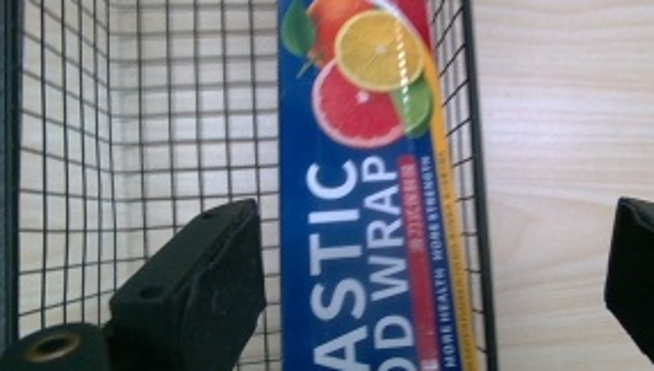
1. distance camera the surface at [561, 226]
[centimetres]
24.0 cm.
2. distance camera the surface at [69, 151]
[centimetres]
24.1 cm.
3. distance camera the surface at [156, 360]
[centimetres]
6.9 cm.
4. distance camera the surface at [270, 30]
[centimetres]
24.7 cm.
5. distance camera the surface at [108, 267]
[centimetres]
23.8 cm.
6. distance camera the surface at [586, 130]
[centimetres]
24.4 cm.
